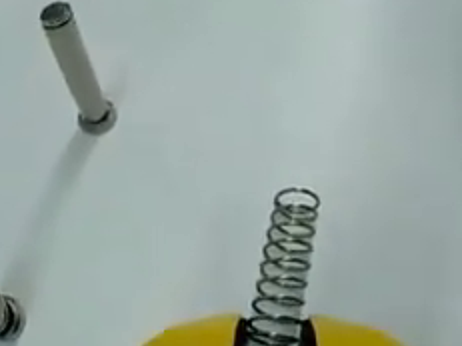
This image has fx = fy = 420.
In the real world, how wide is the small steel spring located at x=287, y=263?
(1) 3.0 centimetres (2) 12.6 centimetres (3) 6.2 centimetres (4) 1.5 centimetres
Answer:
(4) 1.5 centimetres
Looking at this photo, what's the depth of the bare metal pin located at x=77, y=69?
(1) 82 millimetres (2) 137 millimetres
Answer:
(2) 137 millimetres
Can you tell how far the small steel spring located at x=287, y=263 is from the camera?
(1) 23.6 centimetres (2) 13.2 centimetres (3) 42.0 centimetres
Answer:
(2) 13.2 centimetres
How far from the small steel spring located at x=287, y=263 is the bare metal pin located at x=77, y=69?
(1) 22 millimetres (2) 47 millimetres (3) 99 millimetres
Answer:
(3) 99 millimetres
